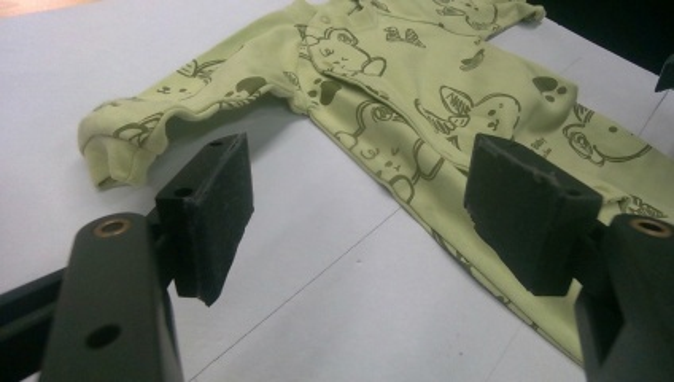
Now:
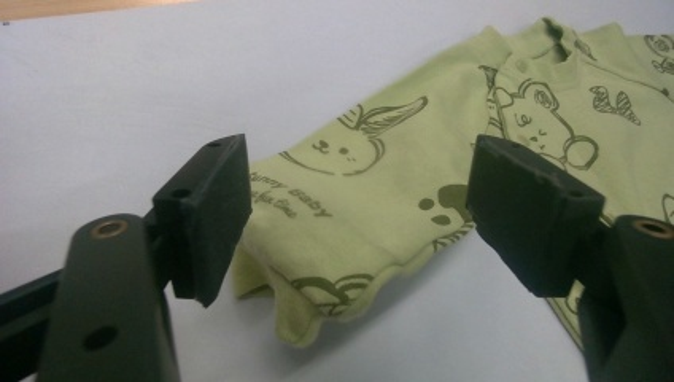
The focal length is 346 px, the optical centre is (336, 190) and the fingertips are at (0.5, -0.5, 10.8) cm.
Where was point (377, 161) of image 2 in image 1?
[207, 89]
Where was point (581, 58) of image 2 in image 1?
[377, 11]
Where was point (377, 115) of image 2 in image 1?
[211, 66]
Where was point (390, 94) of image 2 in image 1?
[219, 50]
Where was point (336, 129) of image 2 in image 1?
[176, 78]
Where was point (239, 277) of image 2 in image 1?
[95, 169]
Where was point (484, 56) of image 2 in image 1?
[297, 18]
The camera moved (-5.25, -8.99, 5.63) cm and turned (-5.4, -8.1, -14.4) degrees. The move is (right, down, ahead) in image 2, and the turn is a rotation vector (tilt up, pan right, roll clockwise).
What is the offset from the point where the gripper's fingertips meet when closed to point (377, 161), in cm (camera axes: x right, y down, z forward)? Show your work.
In image 1: (207, 89)
Lens distortion: small
Without the rotation = (207, 89) rotated by (5.4, 8.1, 14.4) degrees = (289, 34)
Parallax in y = 34 - 161 = -127 px
Pixels from centre = 34 - 190 = -156 px
Depth = (focal length * move down - pixels from centre * move ahead) / parallax = (346 * (-8.99) - (-156) * 5.63) / (-127) = (-3110.54 - (-878.28)) / (-127) = -2232.26 / (-127) = 17.6 cm
Right of the camera = (x - centre x) * depth / focal length = (377 - 336) * 17.6 / 346 = 2.1 cm
Down from the camera = (y - centre y) * depth / focal length = (161 - 190) * 17.6 / 346 = -1.5 cm
Offset = (right, down, depth) - fingertips = (2.1, -1.5, 17.6) - (0.5, -0.5, 10.8) = (1.6, -1.0, 6.8) cm
Between the fingers? no
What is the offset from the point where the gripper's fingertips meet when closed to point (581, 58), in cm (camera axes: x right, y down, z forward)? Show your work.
In image 1: (377, 11)
Lens distortion: small
Without the rotation = (377, 11) rotated by (5.4, 8.1, 14.4) degrees = (483, -16)
Parallax in x = 483 - 581 = -98 px
Pixels from centre = 483 - 336 = 147 px
Depth = (focal length * move right - pixels from centre * move ahead) / parallax = (346 * (-5.25) - 147 * 5.63) / (-98) = (-1816.5 - 827.61) / (-98) = -2644.11 / (-98) = 27.0 cm
Right of the camera ≈ 19.3 cm
Down from the camera ≈ -10.5 cm
Offset = (right, down, depth) - fingertips = (19.3, -10.5, 27.0) - (0.5, -0.5, 10.8) = (18.8, -10.0, 16.2) cm
Between the fingers? no
